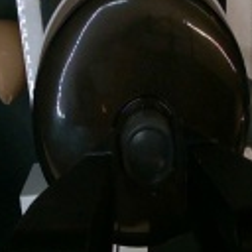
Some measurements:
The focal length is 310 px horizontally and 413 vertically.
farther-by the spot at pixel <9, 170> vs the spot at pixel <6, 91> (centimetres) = 6
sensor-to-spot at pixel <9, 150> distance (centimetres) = 26
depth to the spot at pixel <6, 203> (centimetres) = 28
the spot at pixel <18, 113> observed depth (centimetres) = 25
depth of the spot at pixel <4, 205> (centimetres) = 28
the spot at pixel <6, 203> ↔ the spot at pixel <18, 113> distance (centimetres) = 7
